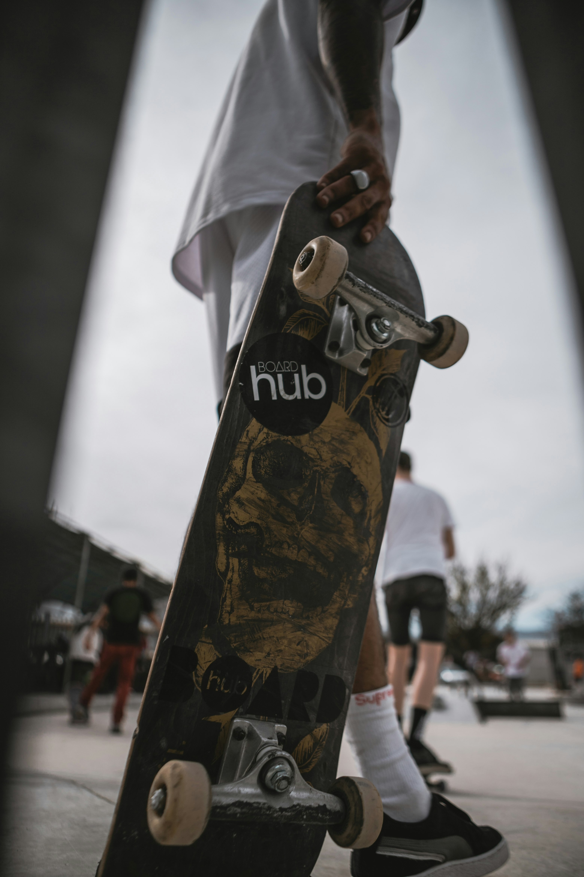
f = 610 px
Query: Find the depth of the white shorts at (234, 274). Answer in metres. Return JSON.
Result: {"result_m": 0.819}
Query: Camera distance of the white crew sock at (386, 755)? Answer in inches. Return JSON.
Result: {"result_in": 27.4}
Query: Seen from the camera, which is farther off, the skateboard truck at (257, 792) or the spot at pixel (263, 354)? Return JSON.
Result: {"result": "spot at pixel (263, 354)"}
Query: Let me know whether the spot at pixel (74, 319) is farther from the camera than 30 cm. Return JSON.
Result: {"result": true}
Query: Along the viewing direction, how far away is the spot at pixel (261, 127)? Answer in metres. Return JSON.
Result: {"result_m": 0.847}
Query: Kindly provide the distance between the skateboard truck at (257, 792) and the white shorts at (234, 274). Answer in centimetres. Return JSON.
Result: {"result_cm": 60.1}
